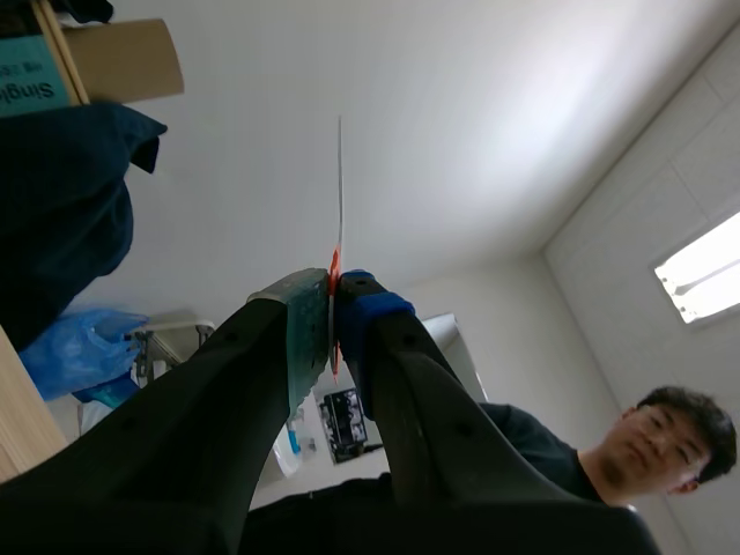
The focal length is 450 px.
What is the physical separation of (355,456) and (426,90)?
1954mm

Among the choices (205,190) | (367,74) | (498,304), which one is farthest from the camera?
(498,304)

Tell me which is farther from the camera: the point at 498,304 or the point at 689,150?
the point at 498,304

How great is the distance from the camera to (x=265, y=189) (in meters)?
1.450

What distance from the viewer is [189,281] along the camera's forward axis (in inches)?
71.66

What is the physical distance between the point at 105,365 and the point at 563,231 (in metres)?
2.275

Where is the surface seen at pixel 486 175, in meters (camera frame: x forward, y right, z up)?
(1.764, 0.426, 0.390)

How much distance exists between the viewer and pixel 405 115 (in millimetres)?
1333

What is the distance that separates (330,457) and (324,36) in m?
2.019

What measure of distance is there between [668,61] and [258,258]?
1.603 meters

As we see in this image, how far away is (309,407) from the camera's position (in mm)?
2435

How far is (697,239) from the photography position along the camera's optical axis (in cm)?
168.2

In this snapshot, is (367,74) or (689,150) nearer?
(367,74)

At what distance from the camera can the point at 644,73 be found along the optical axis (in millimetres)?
1465

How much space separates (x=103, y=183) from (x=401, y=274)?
2.009 m

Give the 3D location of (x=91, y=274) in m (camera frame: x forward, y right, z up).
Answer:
(0.563, -0.358, 0.001)

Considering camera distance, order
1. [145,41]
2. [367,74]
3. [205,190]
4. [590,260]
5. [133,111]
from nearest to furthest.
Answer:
[145,41] → [133,111] → [367,74] → [205,190] → [590,260]

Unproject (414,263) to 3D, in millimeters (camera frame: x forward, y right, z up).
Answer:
(2354, 194, 63)

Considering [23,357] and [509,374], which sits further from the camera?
[509,374]

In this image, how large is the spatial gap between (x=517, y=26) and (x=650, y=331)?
1.560m

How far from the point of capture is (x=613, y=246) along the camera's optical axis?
7.031 feet

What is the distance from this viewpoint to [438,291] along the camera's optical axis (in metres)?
2.673

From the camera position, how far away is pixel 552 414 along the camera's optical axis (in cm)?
245.6
